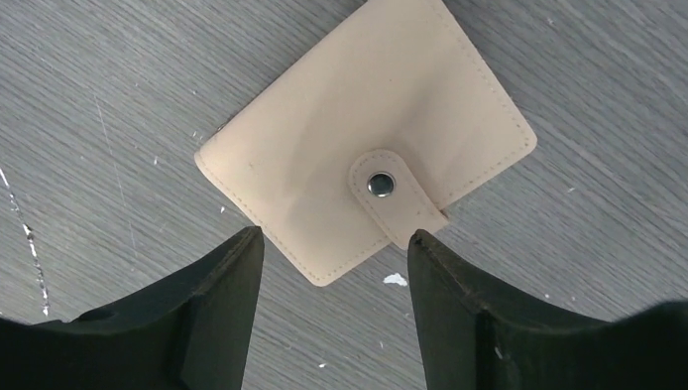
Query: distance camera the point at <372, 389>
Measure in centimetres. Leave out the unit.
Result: 22.1
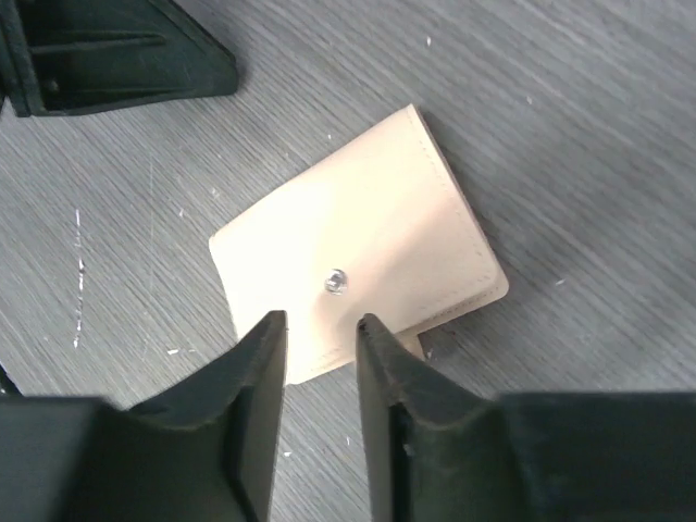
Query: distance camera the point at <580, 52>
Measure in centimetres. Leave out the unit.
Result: 16.3
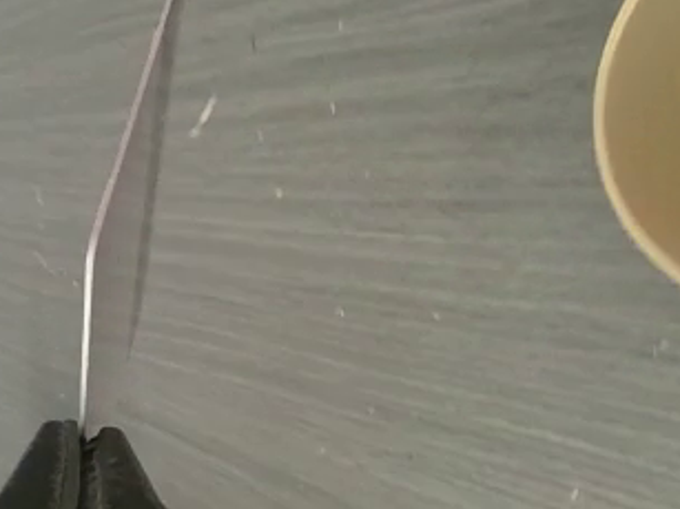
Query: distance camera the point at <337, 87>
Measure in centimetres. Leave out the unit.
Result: 33.7
